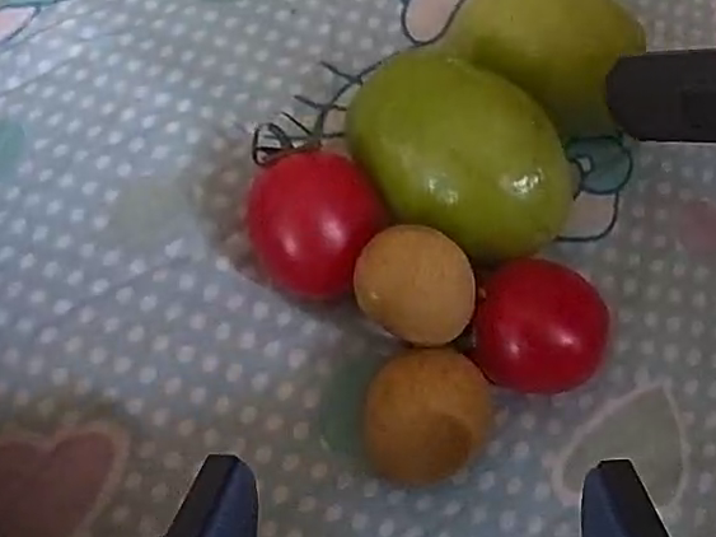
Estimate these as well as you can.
Prompt: After turning this image 90 degrees to the left, is the tomato seen at (x=544, y=323) in the bottom or top half?
Response: top

Prompt: If paint floods the photo upward from the bottom, does the big green fruit seen at (x=459, y=152) stay clear of it longer than the tomato seen at (x=544, y=323)?
Response: yes

